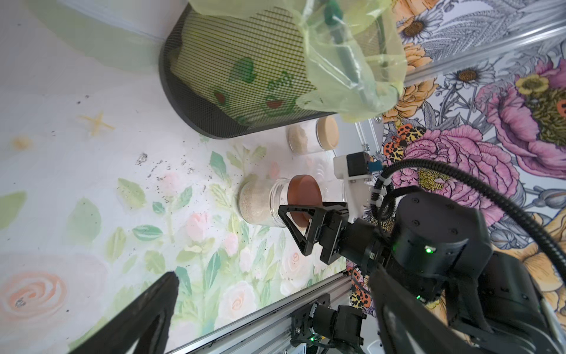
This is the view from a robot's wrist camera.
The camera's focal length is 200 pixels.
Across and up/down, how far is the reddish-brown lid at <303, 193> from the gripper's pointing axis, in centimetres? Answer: right: 4.4 centimetres; down: 8.7 centimetres
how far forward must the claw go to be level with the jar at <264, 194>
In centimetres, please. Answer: 22.3 centimetres
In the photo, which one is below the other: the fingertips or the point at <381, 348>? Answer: the point at <381, 348>
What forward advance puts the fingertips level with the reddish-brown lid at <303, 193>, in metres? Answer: 0.210 metres
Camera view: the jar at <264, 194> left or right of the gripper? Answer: left
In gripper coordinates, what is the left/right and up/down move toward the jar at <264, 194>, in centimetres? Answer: left: 2.1 centimetres; down: 9.8 centimetres
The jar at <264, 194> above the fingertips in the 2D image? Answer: yes
